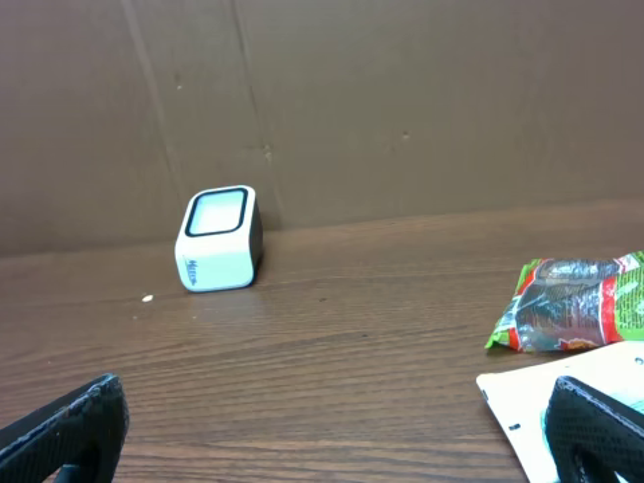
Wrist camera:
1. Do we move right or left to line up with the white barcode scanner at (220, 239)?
Left, as far as I can tell.
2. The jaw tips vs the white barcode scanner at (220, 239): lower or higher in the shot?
In the shot, the jaw tips appear lower than the white barcode scanner at (220, 239).
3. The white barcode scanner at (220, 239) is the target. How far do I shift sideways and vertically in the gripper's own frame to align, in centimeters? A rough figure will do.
Move 13 cm to the left and 14 cm down.
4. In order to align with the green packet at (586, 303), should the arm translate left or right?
Right, I think.
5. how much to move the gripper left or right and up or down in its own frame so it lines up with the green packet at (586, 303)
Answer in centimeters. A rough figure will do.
To center the green packet at (586, 303) on the tool axis, the gripper moves 19 cm to the right and 11 cm down.
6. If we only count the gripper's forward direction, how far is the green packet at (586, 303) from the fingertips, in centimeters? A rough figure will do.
20 cm ahead.
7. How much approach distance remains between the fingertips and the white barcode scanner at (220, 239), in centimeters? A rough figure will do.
The white barcode scanner at (220, 239): 38 cm.
